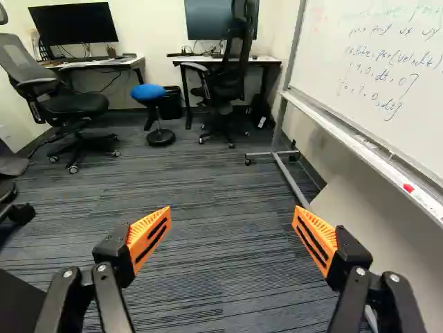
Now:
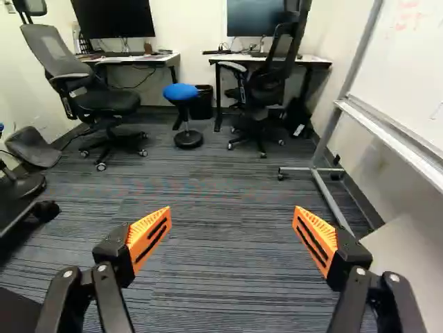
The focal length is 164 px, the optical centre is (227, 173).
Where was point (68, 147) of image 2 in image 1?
[35, 155]
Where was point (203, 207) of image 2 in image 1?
[179, 194]
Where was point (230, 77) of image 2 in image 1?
[195, 77]
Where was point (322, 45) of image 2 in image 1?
[274, 47]
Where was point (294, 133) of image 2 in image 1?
[258, 125]
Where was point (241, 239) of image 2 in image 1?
[216, 215]
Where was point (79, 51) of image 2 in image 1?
[39, 58]
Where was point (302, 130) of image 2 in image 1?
[264, 121]
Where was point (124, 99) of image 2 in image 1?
[93, 101]
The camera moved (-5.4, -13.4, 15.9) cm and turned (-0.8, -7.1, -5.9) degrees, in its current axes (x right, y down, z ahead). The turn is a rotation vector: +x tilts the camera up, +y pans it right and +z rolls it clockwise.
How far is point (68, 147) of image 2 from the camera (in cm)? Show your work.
In image 1: (35, 155)
Lens distortion: too large to triangulate
Estimated depth: about 181.8 cm
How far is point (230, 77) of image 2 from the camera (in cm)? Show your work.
In image 1: (195, 77)
Lens distortion: small
Corrected for the turn = (195, 77) rotated by (0.8, 7.1, 5.9) degrees = (226, 73)
Parallax in x = 226 - 230 = -4 px, too small to triangulate
Estimated depth: about 224.6 cm
